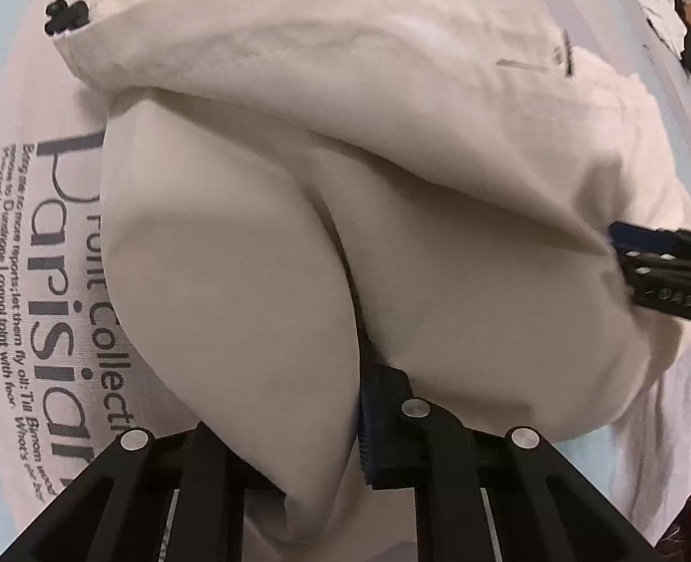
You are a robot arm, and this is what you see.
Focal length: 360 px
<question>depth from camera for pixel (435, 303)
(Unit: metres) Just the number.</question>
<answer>0.127</answer>
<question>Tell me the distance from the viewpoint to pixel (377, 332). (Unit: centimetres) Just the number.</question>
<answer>12.3</answer>
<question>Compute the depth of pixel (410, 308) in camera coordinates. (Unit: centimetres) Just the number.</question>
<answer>12.4</answer>
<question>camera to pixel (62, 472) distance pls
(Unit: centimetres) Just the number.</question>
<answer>10.6</answer>
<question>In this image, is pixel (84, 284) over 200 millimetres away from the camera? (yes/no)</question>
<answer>no</answer>
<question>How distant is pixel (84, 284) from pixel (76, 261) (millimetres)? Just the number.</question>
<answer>11</answer>
